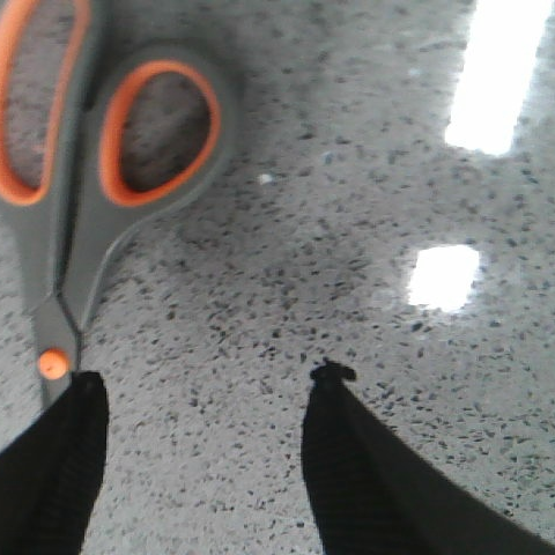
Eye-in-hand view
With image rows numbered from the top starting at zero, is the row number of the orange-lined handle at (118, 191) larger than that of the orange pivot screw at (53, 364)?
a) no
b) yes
a) no
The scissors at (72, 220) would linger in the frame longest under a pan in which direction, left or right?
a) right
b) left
b) left
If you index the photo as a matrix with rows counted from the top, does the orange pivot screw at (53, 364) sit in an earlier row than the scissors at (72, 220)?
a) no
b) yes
a) no
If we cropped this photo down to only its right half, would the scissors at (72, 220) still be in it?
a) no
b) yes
a) no
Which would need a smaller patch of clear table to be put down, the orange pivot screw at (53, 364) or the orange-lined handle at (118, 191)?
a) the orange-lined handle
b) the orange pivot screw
b) the orange pivot screw
